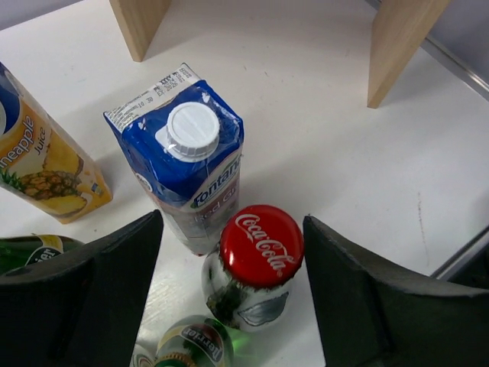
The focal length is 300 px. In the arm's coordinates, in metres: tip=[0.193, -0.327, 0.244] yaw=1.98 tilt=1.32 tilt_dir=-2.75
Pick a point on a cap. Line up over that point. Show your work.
Cap: at (262, 241)
Spot straight below the gripper: (227, 282)
Error right in the image ≈ 0.009 m
Error up in the image ≈ -0.024 m (measured parallel to the ground, though from here the point appears above the landing spot)
Image right, in the arm's axes = (cos(yaw), sin(yaw)) = (cos(1.98), sin(1.98)) = (-0.398, 0.917)
Image up, in the arm's axes = (-sin(yaw), cos(yaw)) = (-0.917, -0.398)
Move = error right × image right + error up × image up = 0.009 × (-0.398, 0.917) + (-0.024) × (-0.917, -0.398) = (0.018, 0.018) m
Target = tip + move = (0.193, -0.327) + (0.018, 0.018) = (0.211, -0.309) m
Distance to move = √(0.018² + 0.018²) = 0.025 m
Lined up to begin with (within 0.02 m)? 0.025 ≥ 0.02, so no
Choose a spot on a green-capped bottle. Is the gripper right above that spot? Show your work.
Green-capped bottle: at (197, 342)
Spot straight below the gripper: (227, 282)
Error right in the image ≈ -0.021 m
Error up in the image ≈ -0.058 m
Image right, in the arm's axes = (cos(yaw), sin(yaw)) = (cos(1.98), sin(1.98)) = (-0.398, 0.917)
Image up, in the arm's axes = (-sin(yaw), cos(yaw)) = (-0.917, -0.398)
Move = error right × image right + error up × image up = -0.021 × (-0.398, 0.917) + (-0.058) × (-0.917, -0.398) = (0.062, 0.004) m
Target = tip + move = (0.193, -0.327) + (0.062, 0.004) = (0.255, -0.323) m
Distance to move = √(0.062² + 0.004²) = 0.062 m
Lined up (within 0.02 m)? 0.062 ≥ 0.02, so no
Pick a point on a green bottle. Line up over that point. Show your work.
Green bottle: at (19, 251)
Spot straight below the gripper: (227, 282)
Error right in the image ≈ -0.160 m
Error up in the image ≈ 0.002 m
Image right, in the arm's axes = (cos(yaw), sin(yaw)) = (cos(1.98), sin(1.98)) = (-0.398, 0.917)
Image up, in the arm's axes = (-sin(yaw), cos(yaw)) = (-0.917, -0.398)
Move = error right × image right + error up × image up = -0.160 × (-0.398, 0.917) + 0.002 × (-0.917, -0.398) = (0.062, -0.148) m
Target = tip + move = (0.193, -0.327) + (0.062, -0.148) = (0.255, -0.475) m
Distance to move = √(0.062² + (-0.148)²) = 0.160 m
Lined up to begin with (within 0.02 m)? 0.160 ≥ 0.02, so no
